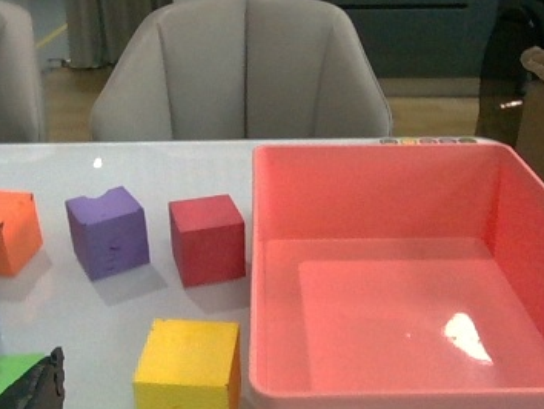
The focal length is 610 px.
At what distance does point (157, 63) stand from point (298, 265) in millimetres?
565

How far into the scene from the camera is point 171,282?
0.573m

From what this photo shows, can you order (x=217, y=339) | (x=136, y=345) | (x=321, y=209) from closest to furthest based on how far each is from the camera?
(x=217, y=339) → (x=136, y=345) → (x=321, y=209)

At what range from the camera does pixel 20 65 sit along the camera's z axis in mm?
981

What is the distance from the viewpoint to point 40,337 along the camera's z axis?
499mm

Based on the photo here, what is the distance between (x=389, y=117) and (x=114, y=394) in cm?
66.0

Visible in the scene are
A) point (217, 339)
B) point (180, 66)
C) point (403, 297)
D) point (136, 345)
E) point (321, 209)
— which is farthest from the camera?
point (180, 66)

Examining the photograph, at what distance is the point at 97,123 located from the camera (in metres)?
0.943

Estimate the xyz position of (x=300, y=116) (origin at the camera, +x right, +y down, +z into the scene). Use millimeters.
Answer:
(47, -148, 1043)

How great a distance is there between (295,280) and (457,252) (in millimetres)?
166

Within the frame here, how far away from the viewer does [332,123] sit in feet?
3.302

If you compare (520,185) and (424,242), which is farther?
(424,242)

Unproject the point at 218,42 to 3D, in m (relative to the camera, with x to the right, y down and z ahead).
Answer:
(-0.091, -0.275, 1.049)

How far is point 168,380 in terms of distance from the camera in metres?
0.370

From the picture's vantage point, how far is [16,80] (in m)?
0.975

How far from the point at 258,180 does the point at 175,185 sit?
226mm

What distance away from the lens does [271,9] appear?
105.3cm

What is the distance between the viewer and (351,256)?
604mm

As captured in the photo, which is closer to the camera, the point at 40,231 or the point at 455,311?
the point at 455,311

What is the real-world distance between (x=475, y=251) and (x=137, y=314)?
333mm

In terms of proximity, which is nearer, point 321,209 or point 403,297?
point 403,297

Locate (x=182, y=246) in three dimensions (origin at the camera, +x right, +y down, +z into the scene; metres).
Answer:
(-0.080, 0.038, 0.543)

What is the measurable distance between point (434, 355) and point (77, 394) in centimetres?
27.5
